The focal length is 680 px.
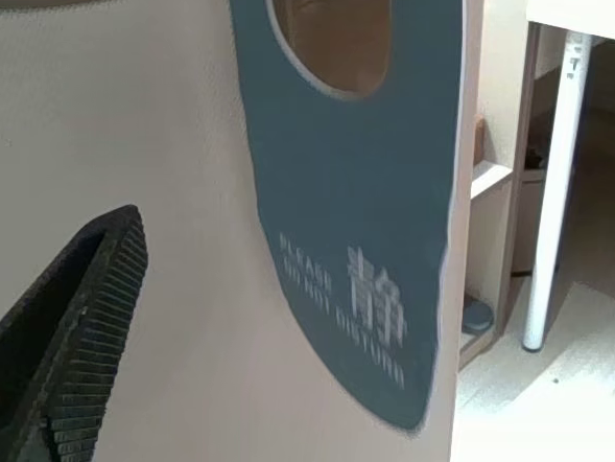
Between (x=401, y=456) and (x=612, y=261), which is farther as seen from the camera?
(x=612, y=261)

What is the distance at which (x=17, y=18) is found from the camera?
0.195 metres

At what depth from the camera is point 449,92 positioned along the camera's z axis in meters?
0.142

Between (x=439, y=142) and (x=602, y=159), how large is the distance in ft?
6.747

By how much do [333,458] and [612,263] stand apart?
1.439 metres

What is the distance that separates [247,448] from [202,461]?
0.024 m

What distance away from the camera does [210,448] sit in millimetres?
320

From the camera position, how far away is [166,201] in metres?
0.247

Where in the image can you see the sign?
(351, 178)

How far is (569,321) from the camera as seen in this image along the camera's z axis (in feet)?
4.847

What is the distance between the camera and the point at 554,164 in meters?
1.175

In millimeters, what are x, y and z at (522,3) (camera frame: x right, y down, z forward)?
(332, -348, 1041)

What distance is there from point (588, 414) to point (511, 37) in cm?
72.0

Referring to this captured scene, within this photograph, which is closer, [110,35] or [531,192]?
[110,35]

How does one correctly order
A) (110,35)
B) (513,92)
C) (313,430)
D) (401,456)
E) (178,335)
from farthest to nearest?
(513,92), (401,456), (313,430), (178,335), (110,35)

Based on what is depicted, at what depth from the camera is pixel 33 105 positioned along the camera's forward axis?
0.686ft

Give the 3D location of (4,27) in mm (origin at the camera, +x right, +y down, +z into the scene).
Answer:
(-85, -57, 195)

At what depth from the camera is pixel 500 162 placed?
1.221 meters
